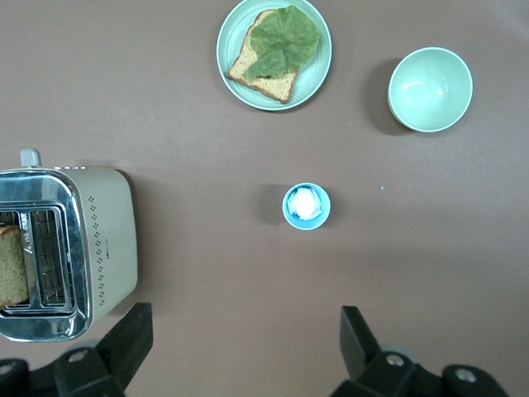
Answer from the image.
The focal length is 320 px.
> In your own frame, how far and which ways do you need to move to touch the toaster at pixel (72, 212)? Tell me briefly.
It needs 26.0 cm left, 2.3 cm up and 27.9 cm forward.
